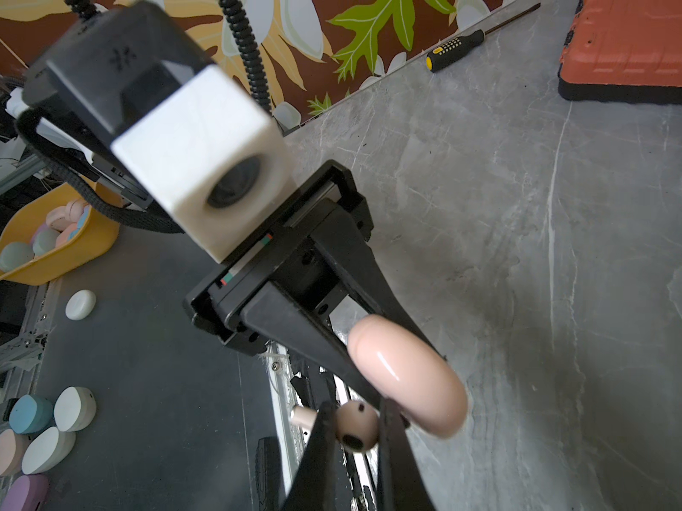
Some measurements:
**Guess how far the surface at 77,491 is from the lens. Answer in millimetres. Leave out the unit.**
378

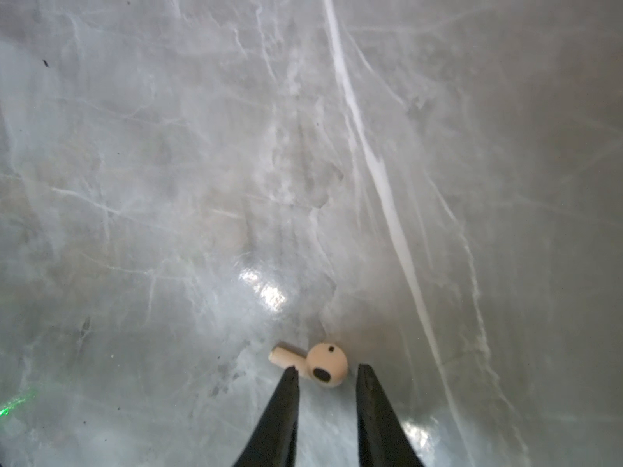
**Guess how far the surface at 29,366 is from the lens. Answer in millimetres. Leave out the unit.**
158

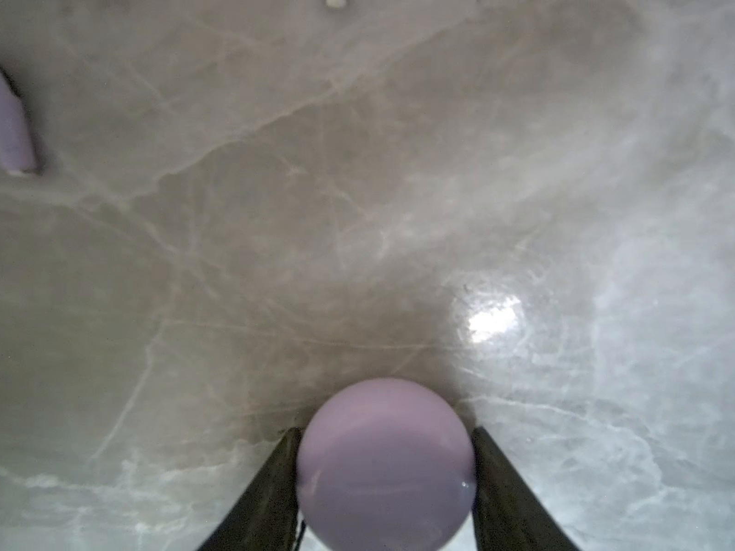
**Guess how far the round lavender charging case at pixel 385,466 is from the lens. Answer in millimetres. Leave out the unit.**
76

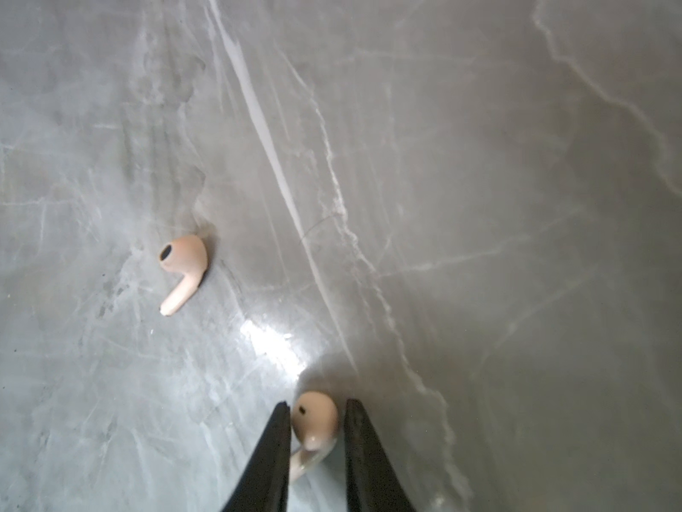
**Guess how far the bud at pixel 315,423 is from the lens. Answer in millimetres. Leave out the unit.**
92

